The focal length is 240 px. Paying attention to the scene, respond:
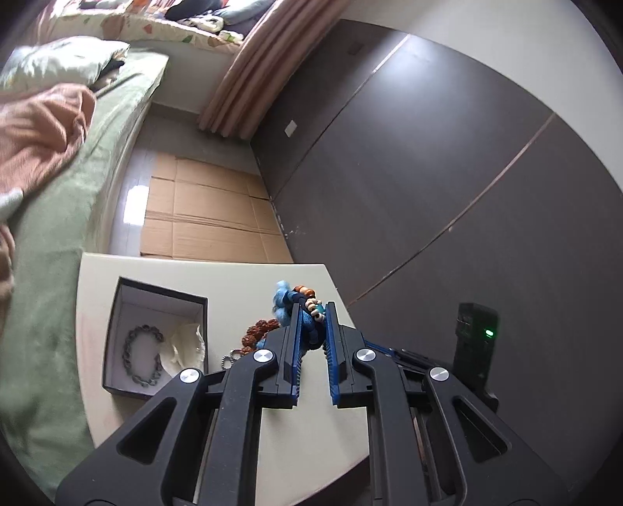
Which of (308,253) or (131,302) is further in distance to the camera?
(308,253)

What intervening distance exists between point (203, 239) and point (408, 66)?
3.764 ft

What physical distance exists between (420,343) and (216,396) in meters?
0.757

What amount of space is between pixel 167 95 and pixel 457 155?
169.1 cm

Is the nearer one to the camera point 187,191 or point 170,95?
point 187,191

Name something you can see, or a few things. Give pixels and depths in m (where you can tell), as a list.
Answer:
- cream table (241,280): 0.360 m
- dark wall (448,175): 0.646 m
- green light (489,332): 0.164 m
- open black box (156,339): 0.221 m
- blue tasselled necklace (286,304)
- dark bead bracelet (142,356)

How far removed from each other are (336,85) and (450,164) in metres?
0.786

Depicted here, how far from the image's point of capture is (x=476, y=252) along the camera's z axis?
0.572 metres

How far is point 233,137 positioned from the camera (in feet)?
5.335

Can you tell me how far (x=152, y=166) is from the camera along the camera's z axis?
0.960 meters

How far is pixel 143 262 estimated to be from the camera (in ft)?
0.882

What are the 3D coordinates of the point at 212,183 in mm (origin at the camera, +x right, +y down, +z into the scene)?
(-529, -352, 1167)

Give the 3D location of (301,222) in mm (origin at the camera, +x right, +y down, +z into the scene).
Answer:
(-52, -131, 1152)

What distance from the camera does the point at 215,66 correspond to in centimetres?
111.9

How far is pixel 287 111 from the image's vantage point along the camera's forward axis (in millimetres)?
1354

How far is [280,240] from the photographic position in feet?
3.964

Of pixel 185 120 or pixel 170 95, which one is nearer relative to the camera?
pixel 170 95

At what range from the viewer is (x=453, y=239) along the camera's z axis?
2.060 ft
